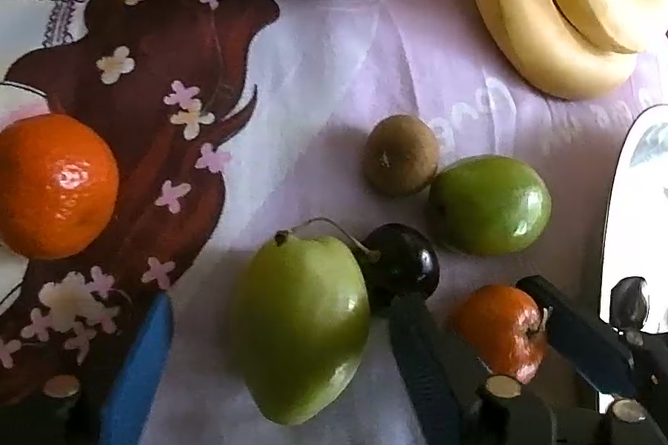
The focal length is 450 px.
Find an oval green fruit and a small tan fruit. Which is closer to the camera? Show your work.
Oval green fruit: pixel (301, 307), depth ~ 11.1 cm
Small tan fruit: pixel (400, 157), depth ~ 14.3 cm
Comparison: 11.1 < 14.3
Answer: oval green fruit
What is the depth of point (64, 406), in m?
0.066
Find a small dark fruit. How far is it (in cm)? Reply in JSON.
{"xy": [404, 267], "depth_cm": 13.3}
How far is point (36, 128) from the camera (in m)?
0.104
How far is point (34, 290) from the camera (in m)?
0.121
